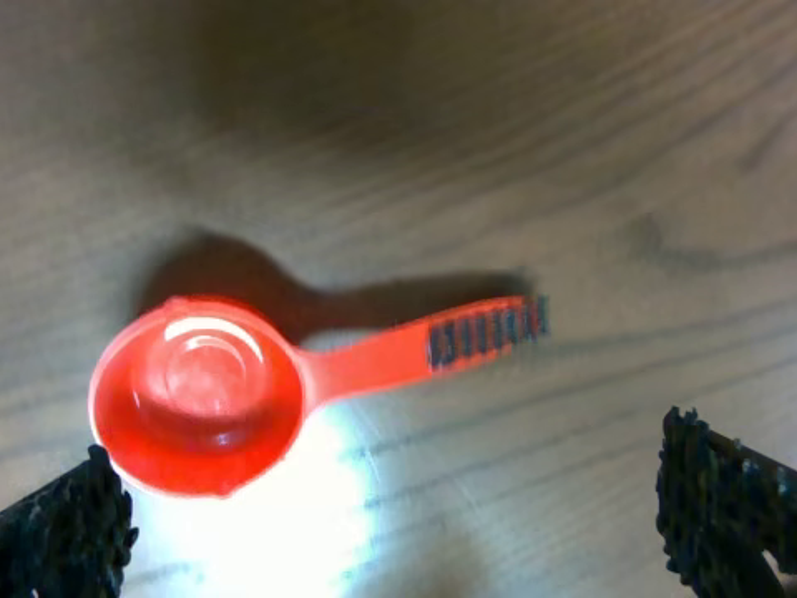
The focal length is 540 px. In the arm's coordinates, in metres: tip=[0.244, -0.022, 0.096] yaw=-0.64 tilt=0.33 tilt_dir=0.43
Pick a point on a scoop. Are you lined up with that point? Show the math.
Scoop: pixel (206, 389)
Going straight down, the gripper lands at: (332, 364)
Error right in the image ≈ -0.042 m
Error up in the image ≈ -0.010 m
Image right, in the arm's axes = (cos(yaw), sin(yaw)) = (cos(-0.64), sin(-0.64)) = (0.802, -0.597)
Image up, in the arm's axes = (-sin(yaw), cos(yaw)) = (0.597, 0.802)
Move = error right · image right + error up · image up = -0.042 · (0.802, -0.597) + (-0.010) · (0.597, 0.802) = (-0.040, 0.017) m
Goal = tip + move = (0.244, -0.022) + (-0.040, 0.017) = (0.204, -0.005) m
Length of the move = √((-0.040)² + 0.017²) = 0.043 m
Lined up (within 0.02 m)? 0.043 ≥ 0.02, so no
